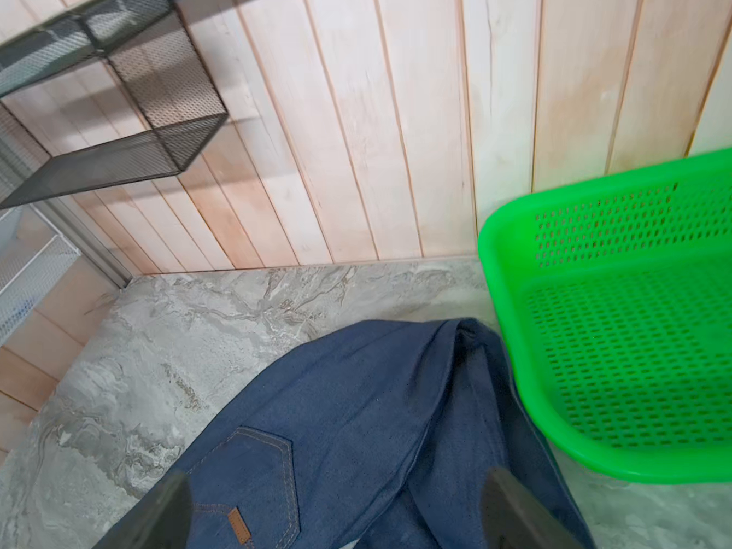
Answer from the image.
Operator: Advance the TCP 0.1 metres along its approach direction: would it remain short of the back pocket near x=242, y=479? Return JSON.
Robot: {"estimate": true}
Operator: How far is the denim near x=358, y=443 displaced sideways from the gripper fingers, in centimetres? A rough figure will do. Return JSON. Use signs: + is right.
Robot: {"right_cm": 3}
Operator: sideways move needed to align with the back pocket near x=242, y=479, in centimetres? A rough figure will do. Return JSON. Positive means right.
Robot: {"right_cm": -8}
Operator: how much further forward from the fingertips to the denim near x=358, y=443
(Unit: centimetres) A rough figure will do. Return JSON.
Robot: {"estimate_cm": 17}
